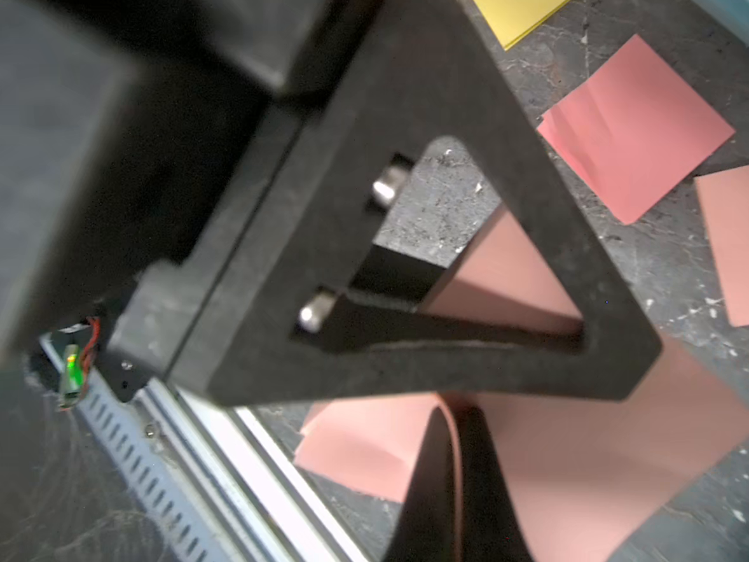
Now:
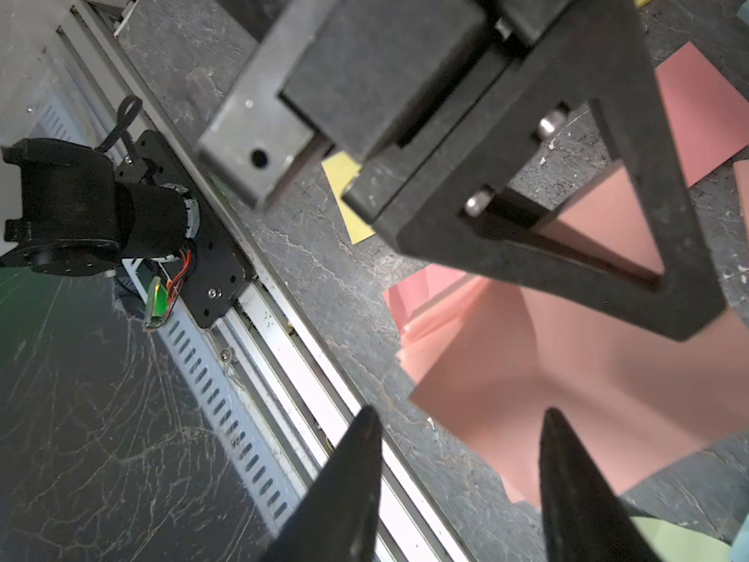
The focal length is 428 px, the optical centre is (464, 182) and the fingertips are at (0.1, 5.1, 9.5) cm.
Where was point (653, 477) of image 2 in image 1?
[624, 545]
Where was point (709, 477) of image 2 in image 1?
[686, 539]
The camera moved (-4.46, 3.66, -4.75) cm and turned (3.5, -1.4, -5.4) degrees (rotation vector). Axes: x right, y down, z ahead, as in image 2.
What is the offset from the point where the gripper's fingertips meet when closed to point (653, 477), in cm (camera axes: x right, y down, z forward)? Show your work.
Match in image 1: (624, 545)
Lens distortion: small
With the camera's turn undone = (624, 545) rotated by (-3.5, 1.4, 5.4) degrees = (607, 611)
Shift in y = 611 − 477 = 134 px
Pixels from centre = 611 − 182 = 429 px
Depth = (focal length × move down − pixels from centre × move ahead) / shift = (428 × 3.66 − 429 × (-4.75)) / 134 = (1566.48 − (-2037.75)) / 134 = 3604.23 / 134 = 26.9 cm
Right of the camera ≈ 12.0 cm
Down from the camera ≈ 17.3 cm
From the fingertips = (right, down, depth) − fingertips = (12.0, 17.3, 26.9) − (0.1, 5.1, 9.5) = (11.9, 12.2, 17.4) cm
Between the fingers? no
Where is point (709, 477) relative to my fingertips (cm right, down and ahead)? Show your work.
Match in image 1: (686, 539)
Lens distortion: small
With the camera's turn undone = (686, 539) rotated by (-3.5, 1.4, 5.4) degrees = (674, 613)
Shift in y = 613 − 477 = 136 px
Pixels from centre = 613 − 182 = 431 px
Depth = (focal length × move down − pixels from centre × move ahead) / shift = (428 × 3.66 − 431 × (-4.75)) / 136 = (1566.48 − (-2047.25)) / 136 = 3613.73 / 136 = 26.6 cm
Right of the camera ≈ 15.3 cm
Down from the camera ≈ 17.1 cm
From the fingertips = (right, down, depth) − fingertips = (15.3, 17.1, 26.6) − (0.1, 5.1, 9.5) = (15.2, 12.0, 17.1) cm
Between the fingers? no
